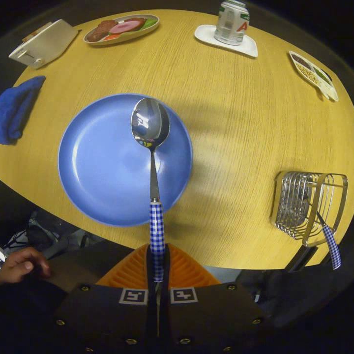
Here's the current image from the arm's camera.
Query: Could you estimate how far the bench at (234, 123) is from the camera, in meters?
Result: approx. 0.225 m
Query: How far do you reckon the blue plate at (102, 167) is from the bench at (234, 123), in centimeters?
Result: approx. 21.8 cm
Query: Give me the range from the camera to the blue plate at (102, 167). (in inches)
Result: approx. 8.9 in
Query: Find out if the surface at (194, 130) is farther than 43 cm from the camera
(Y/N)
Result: N
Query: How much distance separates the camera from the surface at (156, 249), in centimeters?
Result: approx. 12.0 cm
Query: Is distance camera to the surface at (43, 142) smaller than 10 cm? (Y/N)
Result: N
